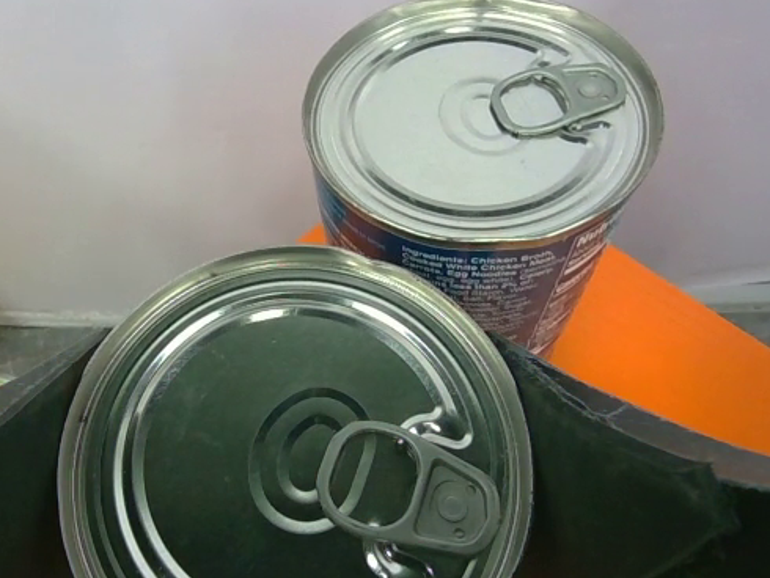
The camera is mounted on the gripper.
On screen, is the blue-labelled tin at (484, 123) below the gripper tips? No.
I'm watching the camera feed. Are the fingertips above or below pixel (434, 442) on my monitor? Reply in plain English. In the camera image, the fingertips are above pixel (434, 442).
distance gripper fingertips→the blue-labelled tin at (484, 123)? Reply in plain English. The distance separating the blue-labelled tin at (484, 123) from the fingertips is 0.074 m.
